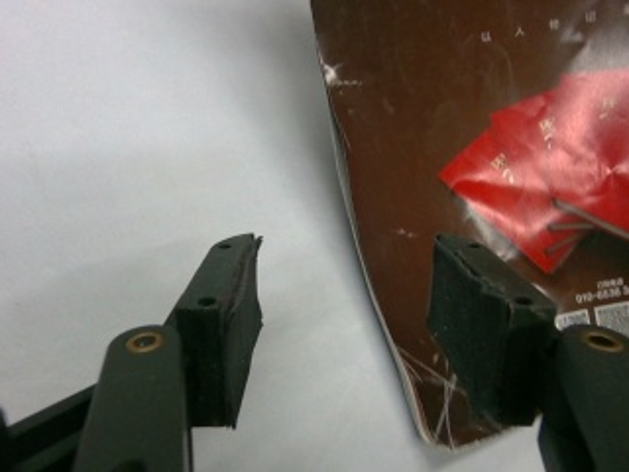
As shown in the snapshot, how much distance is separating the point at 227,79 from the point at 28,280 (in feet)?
0.402

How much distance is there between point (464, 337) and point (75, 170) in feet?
0.431

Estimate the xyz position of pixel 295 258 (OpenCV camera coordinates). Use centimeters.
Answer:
(-0.7, 0.8, 15.9)

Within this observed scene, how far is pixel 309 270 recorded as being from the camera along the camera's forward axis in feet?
0.519

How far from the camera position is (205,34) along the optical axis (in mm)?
209

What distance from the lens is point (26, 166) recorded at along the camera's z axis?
0.136 m

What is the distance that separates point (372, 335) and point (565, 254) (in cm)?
8.5

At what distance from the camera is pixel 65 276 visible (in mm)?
123

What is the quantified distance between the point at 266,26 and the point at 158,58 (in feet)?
0.242

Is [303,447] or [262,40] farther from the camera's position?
[262,40]

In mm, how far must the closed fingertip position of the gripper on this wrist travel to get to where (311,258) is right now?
49

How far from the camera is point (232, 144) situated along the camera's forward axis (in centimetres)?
17.7

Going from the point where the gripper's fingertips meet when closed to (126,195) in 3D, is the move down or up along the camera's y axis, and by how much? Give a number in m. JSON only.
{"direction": "up", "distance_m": 0.021}

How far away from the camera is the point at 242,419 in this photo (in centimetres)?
12.1

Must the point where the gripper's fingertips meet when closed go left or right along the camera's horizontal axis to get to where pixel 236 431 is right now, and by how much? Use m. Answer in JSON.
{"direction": "left", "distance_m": 0.030}

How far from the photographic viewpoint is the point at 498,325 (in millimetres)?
73

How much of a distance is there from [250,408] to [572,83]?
168 mm

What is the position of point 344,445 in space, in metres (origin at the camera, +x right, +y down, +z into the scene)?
(0.009, 0.064, 0.129)

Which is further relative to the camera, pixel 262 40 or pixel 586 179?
pixel 262 40

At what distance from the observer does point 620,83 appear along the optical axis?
163 mm

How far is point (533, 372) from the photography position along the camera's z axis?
7.2 centimetres

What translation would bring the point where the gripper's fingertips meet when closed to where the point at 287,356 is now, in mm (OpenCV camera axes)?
(-17, 31, 23)

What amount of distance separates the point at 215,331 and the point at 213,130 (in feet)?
0.407

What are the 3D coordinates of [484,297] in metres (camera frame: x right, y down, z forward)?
(0.031, 0.011, 0.078)

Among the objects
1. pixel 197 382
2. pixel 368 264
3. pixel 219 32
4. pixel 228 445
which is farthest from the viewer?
pixel 219 32

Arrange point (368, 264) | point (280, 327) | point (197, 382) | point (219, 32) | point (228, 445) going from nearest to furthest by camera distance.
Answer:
point (197, 382), point (228, 445), point (280, 327), point (368, 264), point (219, 32)

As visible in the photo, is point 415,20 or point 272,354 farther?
point 415,20
